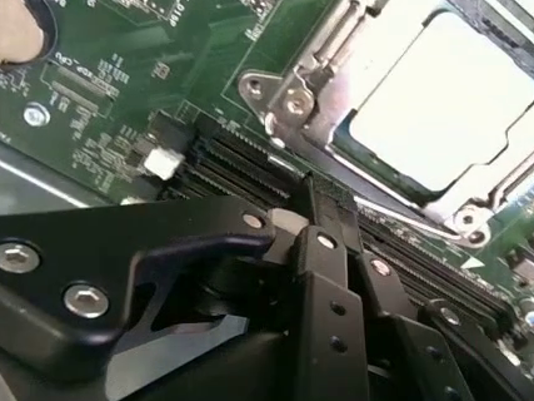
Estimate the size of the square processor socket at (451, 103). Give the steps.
Physical span ≈ 4.4 cm
Opposite edges: (397, 170), (497, 48)
Span in pixels = √((497 - 397)² + (170 - 48)²) = 158 px
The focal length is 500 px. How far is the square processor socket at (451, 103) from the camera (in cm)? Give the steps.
Distance = focal length × physical span / span in pixels = 500 × 4.4 / 158 = 13.9 cm
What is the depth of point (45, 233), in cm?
8.0
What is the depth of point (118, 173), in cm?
17.0
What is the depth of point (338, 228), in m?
0.140
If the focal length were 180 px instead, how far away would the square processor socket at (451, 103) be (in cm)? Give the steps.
Distance = focal length × physical span / span in pixels = 180 × 4.4 / 158 = 5.0 cm
